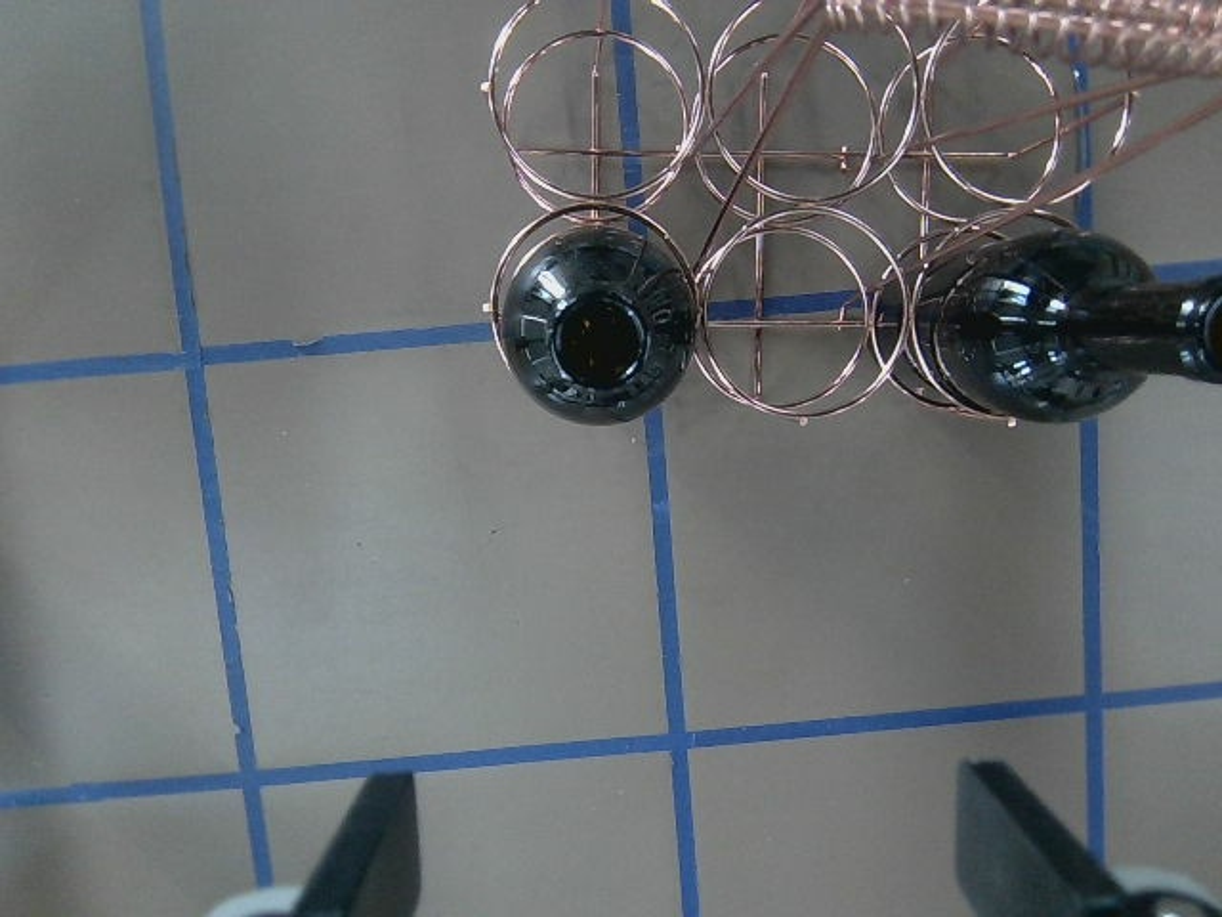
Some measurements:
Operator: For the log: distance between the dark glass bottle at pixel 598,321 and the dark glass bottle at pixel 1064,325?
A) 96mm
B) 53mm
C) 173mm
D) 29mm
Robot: C
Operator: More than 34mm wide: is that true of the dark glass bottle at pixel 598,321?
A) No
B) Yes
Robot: B
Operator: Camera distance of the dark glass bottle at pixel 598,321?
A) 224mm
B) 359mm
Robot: A
